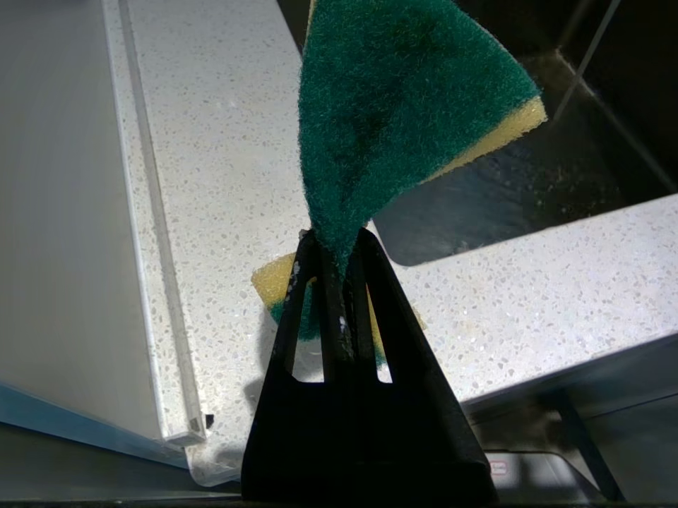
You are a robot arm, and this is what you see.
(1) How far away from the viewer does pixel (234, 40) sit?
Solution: 46.8 centimeters
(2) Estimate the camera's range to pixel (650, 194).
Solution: 68.5 centimeters
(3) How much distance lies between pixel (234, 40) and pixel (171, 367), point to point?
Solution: 34.9 centimeters
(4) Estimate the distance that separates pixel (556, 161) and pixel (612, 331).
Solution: 43.6 centimeters
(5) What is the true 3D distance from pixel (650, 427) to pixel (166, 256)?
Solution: 89.3 centimeters
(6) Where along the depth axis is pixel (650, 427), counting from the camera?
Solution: 84.6 centimeters
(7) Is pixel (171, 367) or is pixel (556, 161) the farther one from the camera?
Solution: pixel (556, 161)
